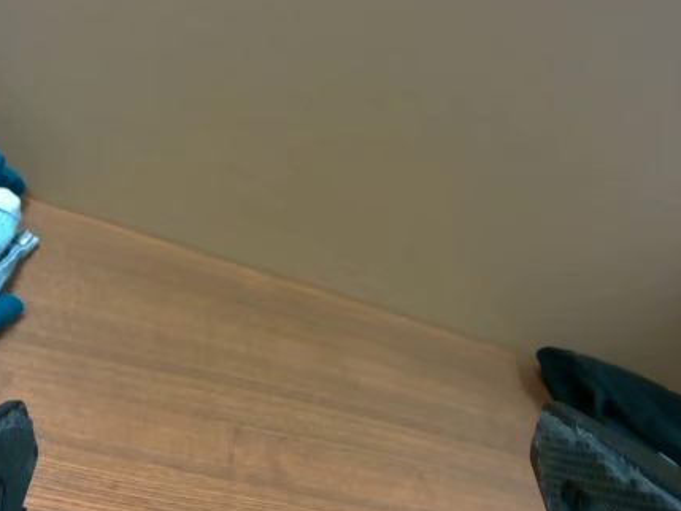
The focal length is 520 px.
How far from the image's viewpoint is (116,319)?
1.454 ft

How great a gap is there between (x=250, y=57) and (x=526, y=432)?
50.3 centimetres

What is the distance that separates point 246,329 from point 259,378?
0.072m

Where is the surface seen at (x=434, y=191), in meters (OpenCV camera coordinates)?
(0.110, -0.077, 0.631)

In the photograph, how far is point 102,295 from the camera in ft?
1.512

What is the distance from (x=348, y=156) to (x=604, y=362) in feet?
1.531

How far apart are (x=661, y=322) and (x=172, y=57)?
764mm

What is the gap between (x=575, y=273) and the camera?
2.392ft

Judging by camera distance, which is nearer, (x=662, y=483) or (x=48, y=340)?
(x=662, y=483)

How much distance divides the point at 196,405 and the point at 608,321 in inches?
24.88

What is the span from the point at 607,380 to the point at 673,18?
42.4 centimetres

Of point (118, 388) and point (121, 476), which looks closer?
point (121, 476)

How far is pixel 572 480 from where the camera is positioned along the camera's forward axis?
8.8 centimetres

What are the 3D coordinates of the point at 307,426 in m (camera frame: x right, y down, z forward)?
(-0.029, 0.144, 0.436)

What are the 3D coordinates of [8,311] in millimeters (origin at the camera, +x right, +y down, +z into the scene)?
(-254, 43, 370)

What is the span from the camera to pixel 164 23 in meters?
0.488

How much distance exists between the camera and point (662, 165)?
2.167 ft

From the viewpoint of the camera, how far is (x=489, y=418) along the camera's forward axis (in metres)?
0.586

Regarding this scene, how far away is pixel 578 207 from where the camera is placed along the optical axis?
67.3 centimetres

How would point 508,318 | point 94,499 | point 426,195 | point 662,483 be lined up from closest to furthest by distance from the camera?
1. point 662,483
2. point 94,499
3. point 426,195
4. point 508,318

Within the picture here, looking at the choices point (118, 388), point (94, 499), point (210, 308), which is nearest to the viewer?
point (94, 499)

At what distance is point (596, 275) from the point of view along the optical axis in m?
0.734

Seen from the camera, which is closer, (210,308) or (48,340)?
(48,340)
